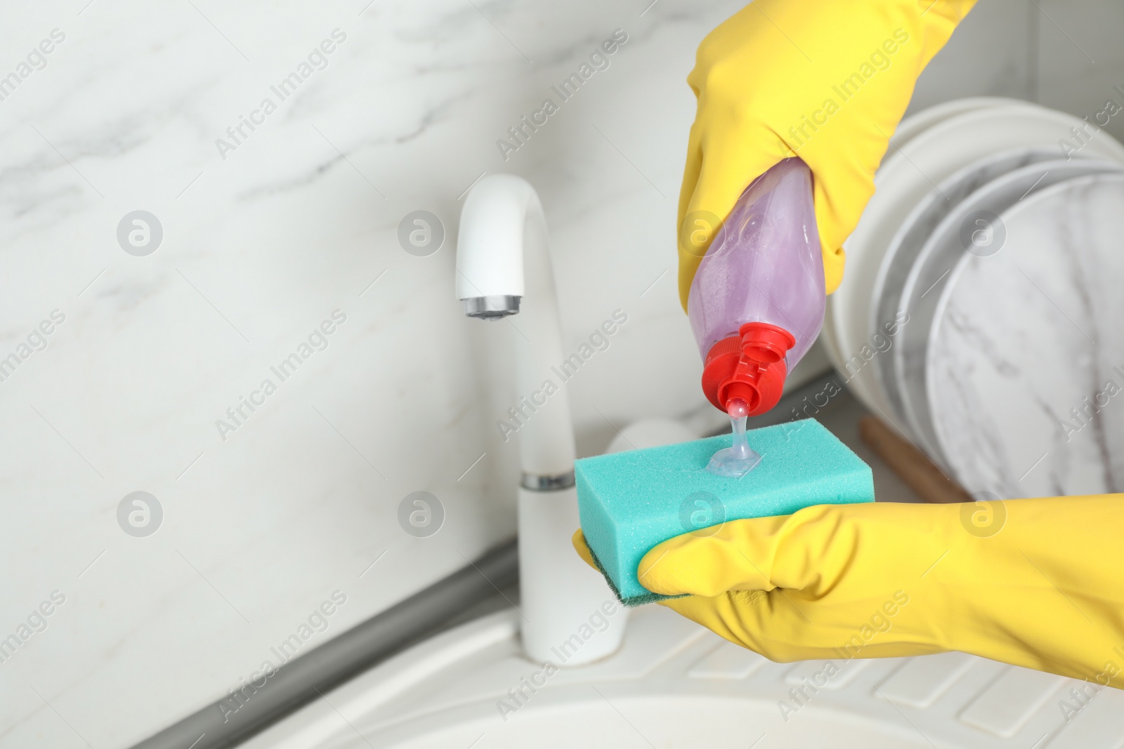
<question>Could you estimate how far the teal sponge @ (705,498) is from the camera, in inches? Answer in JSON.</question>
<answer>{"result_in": 15.9}</answer>
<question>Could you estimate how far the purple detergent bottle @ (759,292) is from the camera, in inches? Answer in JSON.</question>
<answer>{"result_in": 16.4}</answer>
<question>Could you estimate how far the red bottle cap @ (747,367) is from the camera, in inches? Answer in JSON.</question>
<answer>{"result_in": 15.1}</answer>
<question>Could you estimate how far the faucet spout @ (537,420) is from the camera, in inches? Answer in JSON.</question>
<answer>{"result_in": 19.7}</answer>
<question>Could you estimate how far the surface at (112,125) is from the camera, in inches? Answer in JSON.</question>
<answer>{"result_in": 17.2}</answer>
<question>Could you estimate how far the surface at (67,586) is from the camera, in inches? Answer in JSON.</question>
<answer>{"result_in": 18.1}</answer>
